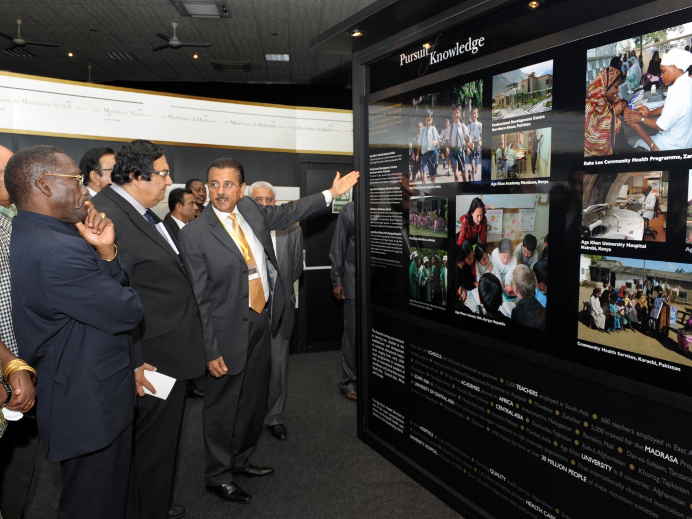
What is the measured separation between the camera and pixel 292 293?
3.65 meters

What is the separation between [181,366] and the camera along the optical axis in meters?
2.25

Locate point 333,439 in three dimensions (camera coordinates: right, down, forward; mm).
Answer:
(-92, 1266, 3361)

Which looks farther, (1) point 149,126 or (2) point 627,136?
(1) point 149,126

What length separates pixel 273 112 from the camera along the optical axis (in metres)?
5.26

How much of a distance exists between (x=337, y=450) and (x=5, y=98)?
4.12 metres

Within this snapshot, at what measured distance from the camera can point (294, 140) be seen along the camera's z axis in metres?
5.42

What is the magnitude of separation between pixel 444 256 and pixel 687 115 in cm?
123

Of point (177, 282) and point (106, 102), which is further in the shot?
point (106, 102)

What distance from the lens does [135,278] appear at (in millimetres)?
2130

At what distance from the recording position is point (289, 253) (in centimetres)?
371

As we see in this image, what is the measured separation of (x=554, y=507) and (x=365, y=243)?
1802 mm

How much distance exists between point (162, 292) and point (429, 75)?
5.74 feet

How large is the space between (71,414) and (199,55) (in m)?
8.46

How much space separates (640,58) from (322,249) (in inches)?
164

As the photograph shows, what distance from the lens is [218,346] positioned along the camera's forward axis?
2625mm

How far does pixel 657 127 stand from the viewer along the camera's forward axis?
62.6 inches

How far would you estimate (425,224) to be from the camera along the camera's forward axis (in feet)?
8.63

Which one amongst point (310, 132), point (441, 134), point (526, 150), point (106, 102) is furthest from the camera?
point (310, 132)

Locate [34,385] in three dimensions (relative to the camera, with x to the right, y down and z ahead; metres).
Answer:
(-1.12, 0.45, 1.71)

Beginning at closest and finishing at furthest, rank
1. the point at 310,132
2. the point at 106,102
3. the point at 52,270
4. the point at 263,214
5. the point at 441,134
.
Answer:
the point at 52,270
the point at 441,134
the point at 263,214
the point at 106,102
the point at 310,132

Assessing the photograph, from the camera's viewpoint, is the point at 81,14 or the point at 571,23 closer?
the point at 571,23

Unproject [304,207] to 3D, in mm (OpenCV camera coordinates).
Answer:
(-271, -343, 3126)
